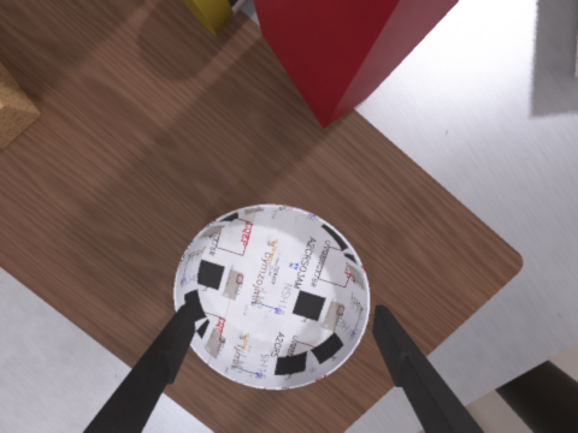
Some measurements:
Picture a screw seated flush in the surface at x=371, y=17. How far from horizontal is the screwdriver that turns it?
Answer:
0 degrees
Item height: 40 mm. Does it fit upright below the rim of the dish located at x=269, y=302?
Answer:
No
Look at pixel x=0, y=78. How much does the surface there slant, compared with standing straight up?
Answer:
0 degrees
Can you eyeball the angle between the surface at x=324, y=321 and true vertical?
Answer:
90 degrees
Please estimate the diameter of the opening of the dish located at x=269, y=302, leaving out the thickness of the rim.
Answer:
126 mm
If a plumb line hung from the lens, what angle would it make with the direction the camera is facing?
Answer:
9 degrees
